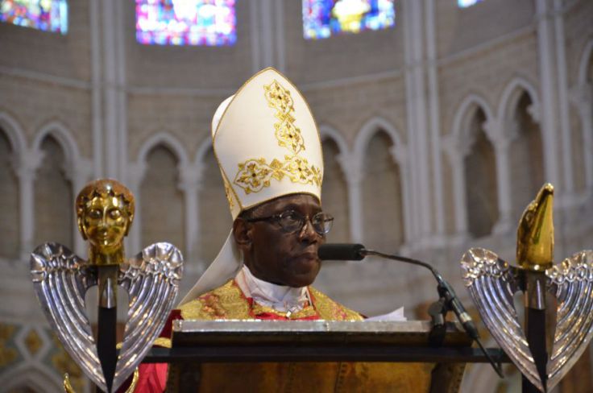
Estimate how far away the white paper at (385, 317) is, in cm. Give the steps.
Edges: (364, 319), (404, 310)
True size ≈ 13.1 cm
Apparent size = √((404 − 364)² + (319 − 310)²) = 41 px
Focal length ≈ 2310 px
Distance from the camera = focal length × true size ÷ apparent size = 2310 × 13.1 ÷ 41 = 738.1 cm
